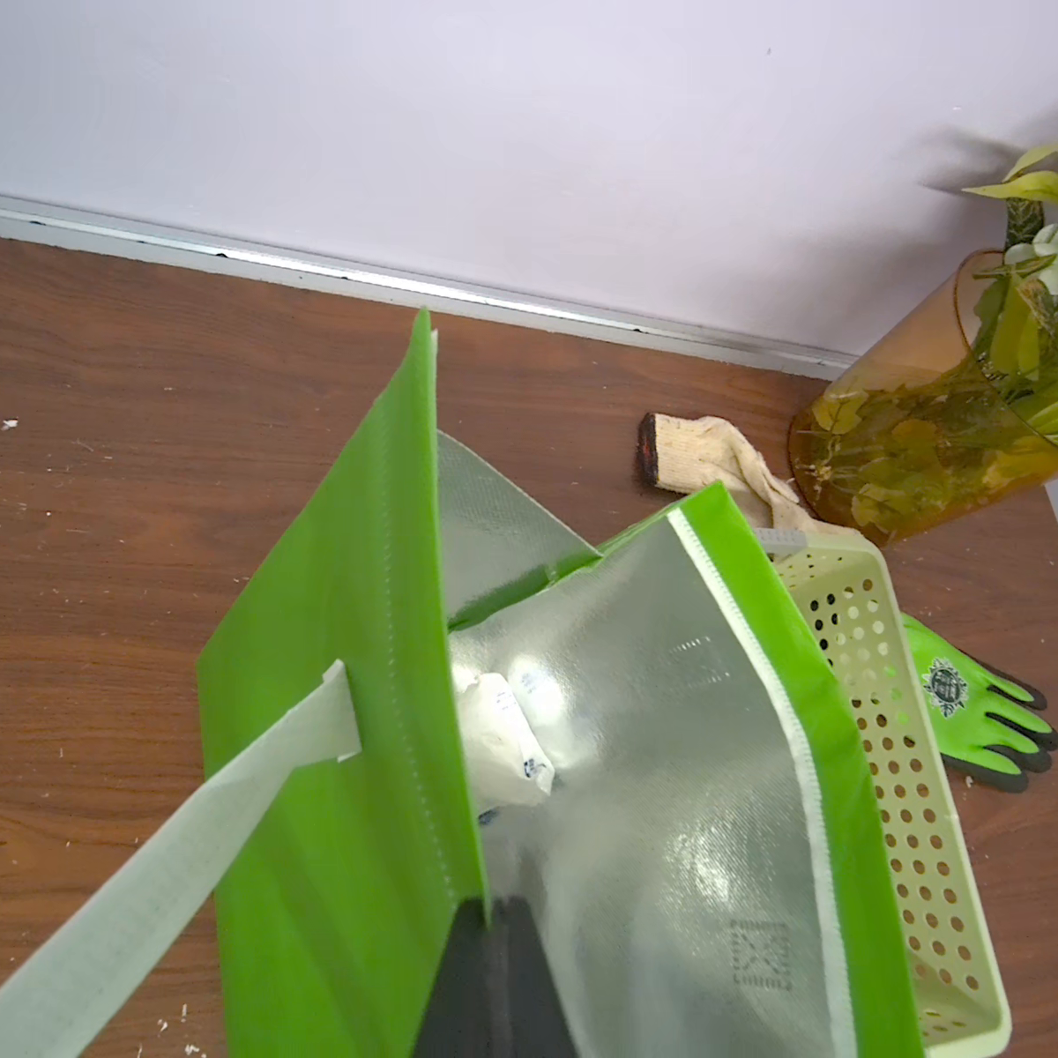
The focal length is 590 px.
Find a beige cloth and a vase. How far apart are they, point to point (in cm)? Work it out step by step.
Beige cloth: at (707, 453), depth ≈ 50.0 cm
Vase: at (912, 446), depth ≈ 46.3 cm
Difference across the image ≈ 14.6 cm
Depth difference = 50.0 − 46.3 = 3.7 cm
Total distance = √(difference across the image² + depth difference²) = √(14.6² + 3.7²) = 15.1 cm
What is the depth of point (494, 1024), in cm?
6.9
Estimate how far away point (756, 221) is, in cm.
47.8
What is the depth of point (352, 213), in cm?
45.8
